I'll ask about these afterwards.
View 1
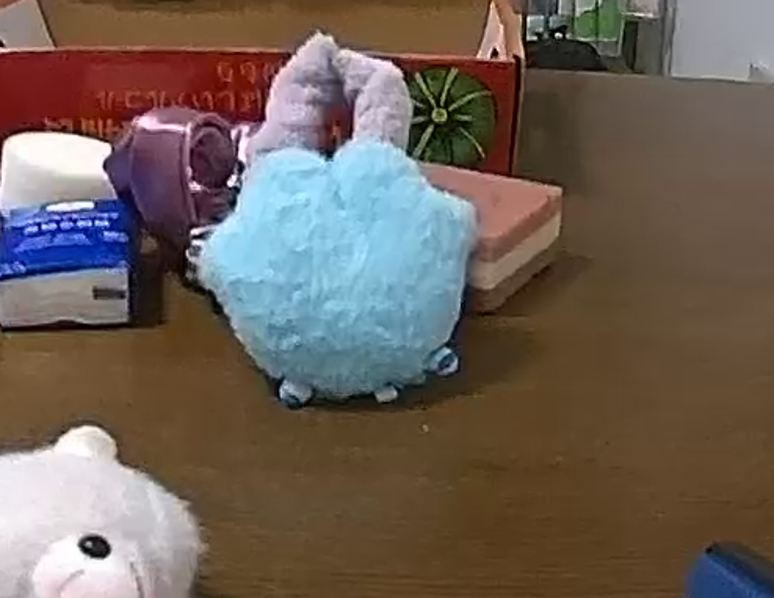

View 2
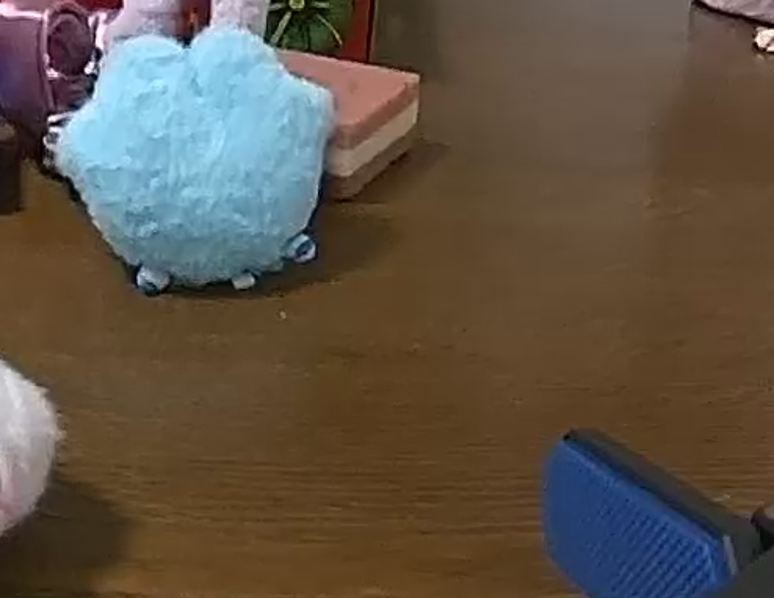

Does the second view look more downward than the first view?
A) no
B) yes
B) yes
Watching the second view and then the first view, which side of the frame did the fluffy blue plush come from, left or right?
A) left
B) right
A) left
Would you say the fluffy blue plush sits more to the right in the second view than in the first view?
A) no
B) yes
A) no
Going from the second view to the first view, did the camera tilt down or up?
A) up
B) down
A) up
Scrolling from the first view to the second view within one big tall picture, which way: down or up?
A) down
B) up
A) down
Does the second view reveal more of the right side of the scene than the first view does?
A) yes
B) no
A) yes
